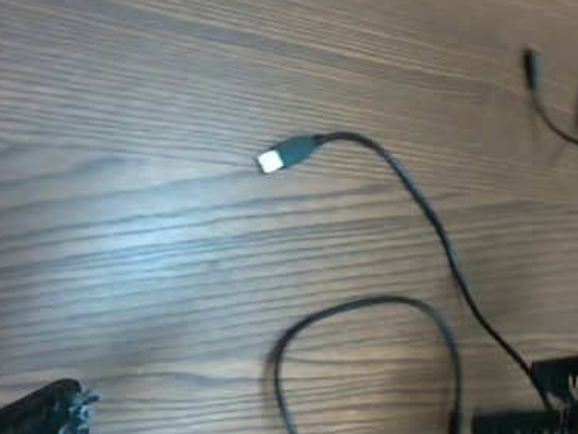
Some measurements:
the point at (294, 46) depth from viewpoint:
35.4 cm
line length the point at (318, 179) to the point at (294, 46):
9.4 cm
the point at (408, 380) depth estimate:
35.9 cm
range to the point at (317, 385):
33.0 cm
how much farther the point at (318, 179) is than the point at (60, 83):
5.9 cm
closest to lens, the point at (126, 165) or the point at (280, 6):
the point at (126, 165)
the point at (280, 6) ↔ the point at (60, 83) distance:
15.3 cm
